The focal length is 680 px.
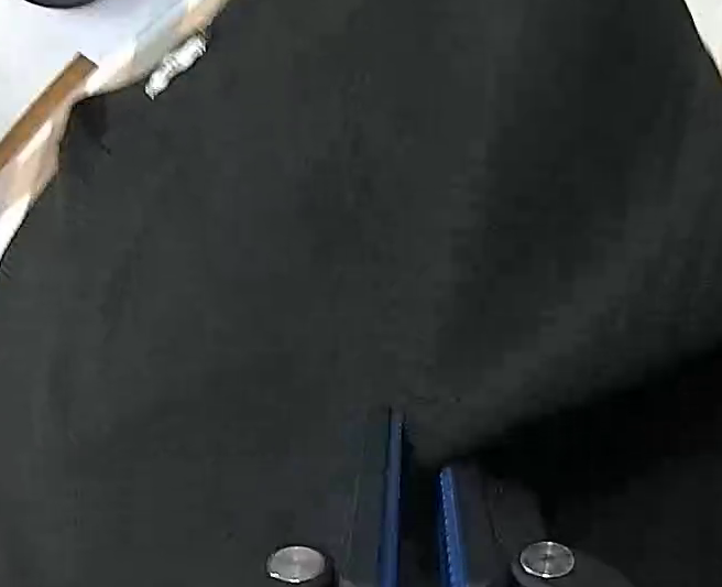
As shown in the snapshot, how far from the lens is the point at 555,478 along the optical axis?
14.1cm

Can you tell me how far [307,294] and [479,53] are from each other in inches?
4.11

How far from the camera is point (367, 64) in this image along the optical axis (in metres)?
0.27

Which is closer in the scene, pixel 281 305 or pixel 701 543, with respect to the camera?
pixel 701 543

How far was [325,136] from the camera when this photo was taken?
26.8 cm

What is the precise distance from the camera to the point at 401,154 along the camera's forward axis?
23.2cm

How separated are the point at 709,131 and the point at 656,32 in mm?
39

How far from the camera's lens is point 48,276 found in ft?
1.32

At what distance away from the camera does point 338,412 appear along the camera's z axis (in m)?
0.20

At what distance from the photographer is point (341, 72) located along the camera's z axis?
0.28m

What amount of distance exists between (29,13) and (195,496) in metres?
2.25

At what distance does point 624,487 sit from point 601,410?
0.02 metres

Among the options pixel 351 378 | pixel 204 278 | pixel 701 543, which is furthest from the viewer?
pixel 204 278

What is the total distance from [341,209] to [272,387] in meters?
0.07

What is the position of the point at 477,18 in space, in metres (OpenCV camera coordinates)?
(0.043, -0.103, 0.236)

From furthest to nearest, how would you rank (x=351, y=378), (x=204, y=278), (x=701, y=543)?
1. (x=204, y=278)
2. (x=351, y=378)
3. (x=701, y=543)

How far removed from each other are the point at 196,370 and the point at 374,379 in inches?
3.57

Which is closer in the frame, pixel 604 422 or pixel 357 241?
pixel 604 422

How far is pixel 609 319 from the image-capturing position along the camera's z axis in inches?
5.42

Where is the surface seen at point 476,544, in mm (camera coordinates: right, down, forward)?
(15, 35, 88)

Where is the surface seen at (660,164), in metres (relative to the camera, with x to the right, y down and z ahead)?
(0.073, -0.031, 0.151)

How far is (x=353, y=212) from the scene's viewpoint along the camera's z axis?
0.23m

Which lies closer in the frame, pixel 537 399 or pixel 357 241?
pixel 537 399
